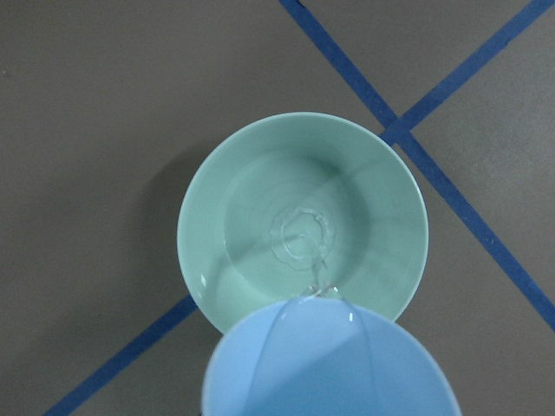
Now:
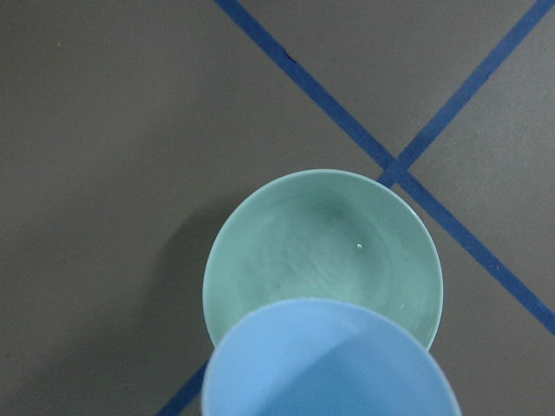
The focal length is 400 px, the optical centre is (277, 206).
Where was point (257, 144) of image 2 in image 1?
[258, 88]
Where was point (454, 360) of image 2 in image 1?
[435, 330]
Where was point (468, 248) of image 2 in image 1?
[464, 218]
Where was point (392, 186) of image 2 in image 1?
[392, 145]
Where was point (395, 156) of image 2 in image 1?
[399, 115]
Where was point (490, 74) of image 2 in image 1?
[510, 40]
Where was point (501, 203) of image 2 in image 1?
[505, 176]
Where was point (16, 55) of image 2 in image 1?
out of view
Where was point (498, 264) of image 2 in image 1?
[493, 239]
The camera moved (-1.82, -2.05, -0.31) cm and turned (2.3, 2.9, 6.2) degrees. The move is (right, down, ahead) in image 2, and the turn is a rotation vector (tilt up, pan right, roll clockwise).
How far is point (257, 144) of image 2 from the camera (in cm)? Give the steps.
In image 1: (258, 88)
Lens distortion: small
Without the rotation = (258, 88) rotated by (-2.3, -2.9, -6.2) degrees = (226, 109)
Disparity in y = 109 - 144 = -35 px
Pixels from centre = 109 - 206 = -97 px
Depth = (focal length * move down - pixels from centre * move ahead) / disparity = (400 * (-2.05) - (-97) * (-0.31)) / (-35) = (-820 - 30.07) / (-35) = -850.07 / (-35) = 24.3 cm
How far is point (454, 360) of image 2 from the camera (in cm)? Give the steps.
In image 1: (435, 330)
Lens distortion: small
Without the rotation = (435, 330) rotated by (-2.3, -2.9, -6.2) degrees = (427, 329)
Disparity in y = 329 - 360 = -31 px
Pixels from centre = 329 - 206 = 123 px
Depth = (focal length * move down - pixels from centre * move ahead) / disparity = (400 * (-2.05) - 123 * (-0.31)) / (-31) = (-820 - (-38.13)) / (-31) = -781.87 / (-31) = 25.2 cm
